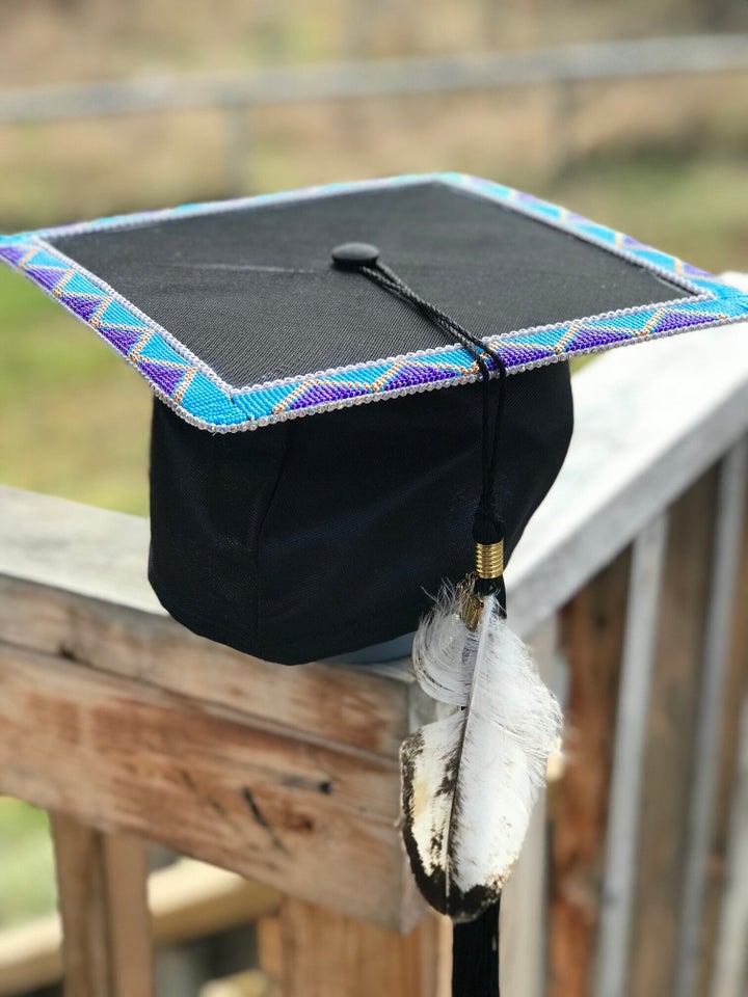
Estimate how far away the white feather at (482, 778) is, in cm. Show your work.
Edges: (495, 598), (453, 922)
Actual size ≈ 18.2 cm
Size in pixels = sqrt((495 - 453)^2 + (922 - 598)^2) = 327 px
Focal length ≈ 1280 px
Depth = focal length * actual size / size in pixels = 1280 * 18.2 / 327 = 71.2 cm
